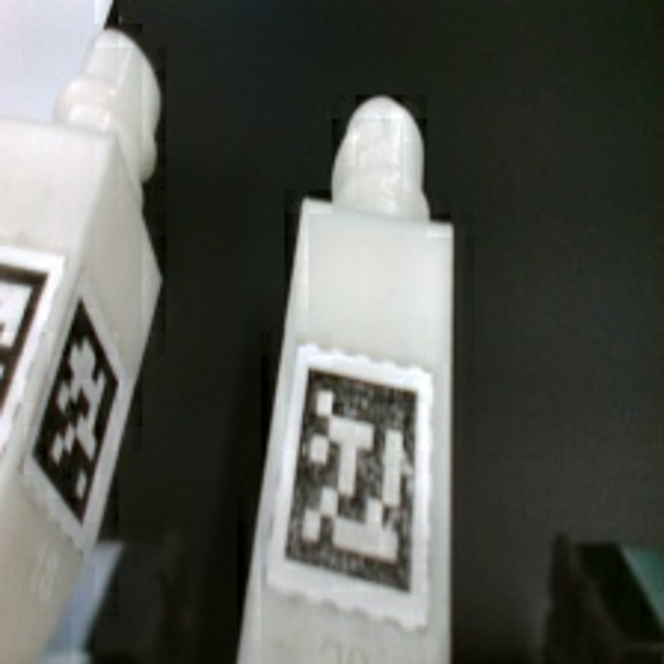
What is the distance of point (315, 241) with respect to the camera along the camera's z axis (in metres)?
0.088

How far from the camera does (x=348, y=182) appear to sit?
10.1 cm

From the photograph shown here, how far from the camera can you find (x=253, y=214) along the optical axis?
0.131m

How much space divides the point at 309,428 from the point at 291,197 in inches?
2.55

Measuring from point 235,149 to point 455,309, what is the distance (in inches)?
2.72

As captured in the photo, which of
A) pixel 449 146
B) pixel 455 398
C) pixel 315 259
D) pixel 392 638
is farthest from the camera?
pixel 449 146

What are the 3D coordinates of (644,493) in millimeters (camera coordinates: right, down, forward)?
(69, 21, 105)

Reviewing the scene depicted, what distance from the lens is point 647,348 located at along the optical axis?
4.60 inches

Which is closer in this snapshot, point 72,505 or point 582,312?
point 72,505

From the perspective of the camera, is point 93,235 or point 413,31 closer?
point 93,235

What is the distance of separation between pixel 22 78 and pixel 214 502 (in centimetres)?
10.8

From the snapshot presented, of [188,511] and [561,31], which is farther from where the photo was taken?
[561,31]

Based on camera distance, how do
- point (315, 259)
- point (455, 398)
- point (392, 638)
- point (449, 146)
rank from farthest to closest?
1. point (449, 146)
2. point (455, 398)
3. point (315, 259)
4. point (392, 638)

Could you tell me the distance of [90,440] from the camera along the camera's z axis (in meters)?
0.097

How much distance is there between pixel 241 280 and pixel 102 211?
0.122 ft

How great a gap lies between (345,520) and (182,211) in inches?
3.25

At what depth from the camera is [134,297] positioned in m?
0.109

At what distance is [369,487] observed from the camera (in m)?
0.074

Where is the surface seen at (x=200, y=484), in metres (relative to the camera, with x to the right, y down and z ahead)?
(-0.031, 0.020, 0.107)

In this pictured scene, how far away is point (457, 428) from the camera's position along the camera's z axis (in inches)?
4.36

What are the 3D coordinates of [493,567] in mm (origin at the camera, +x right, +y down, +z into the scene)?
(34, 29, 101)

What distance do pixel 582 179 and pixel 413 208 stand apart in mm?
66

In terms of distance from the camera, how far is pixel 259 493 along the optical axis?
10.6 centimetres
